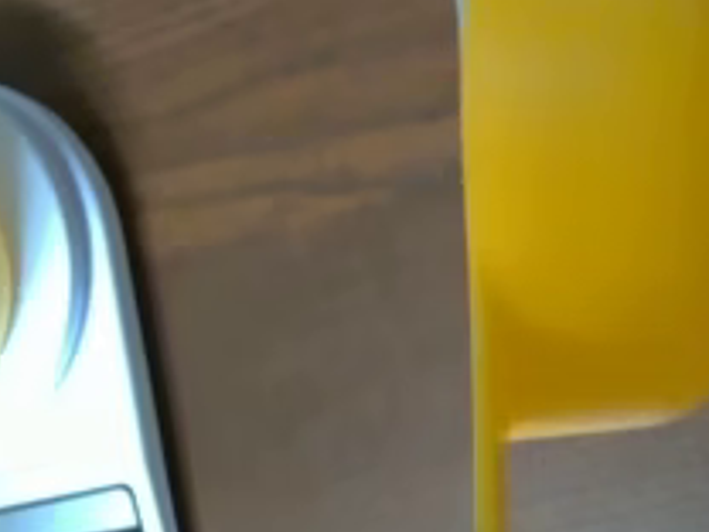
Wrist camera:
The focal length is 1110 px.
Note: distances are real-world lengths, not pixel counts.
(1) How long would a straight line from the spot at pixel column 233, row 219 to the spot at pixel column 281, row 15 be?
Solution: 7.4 centimetres
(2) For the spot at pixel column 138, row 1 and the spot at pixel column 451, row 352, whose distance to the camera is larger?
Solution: the spot at pixel column 138, row 1
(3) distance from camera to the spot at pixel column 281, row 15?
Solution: 40.0 centimetres
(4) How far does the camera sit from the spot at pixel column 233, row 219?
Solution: 40.0 centimetres
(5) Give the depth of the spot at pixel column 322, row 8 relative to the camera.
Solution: 39.3 centimetres
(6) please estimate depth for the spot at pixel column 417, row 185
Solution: 37.4 centimetres
